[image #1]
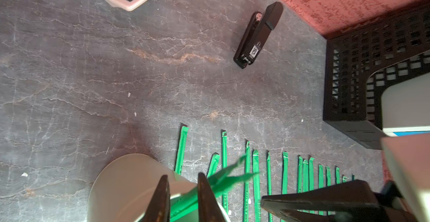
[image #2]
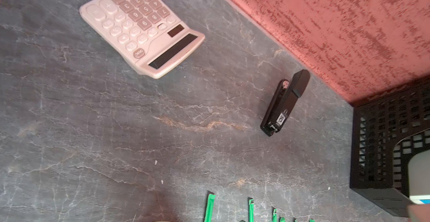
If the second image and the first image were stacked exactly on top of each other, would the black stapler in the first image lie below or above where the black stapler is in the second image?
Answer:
Above.
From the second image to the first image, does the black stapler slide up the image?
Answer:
Yes.
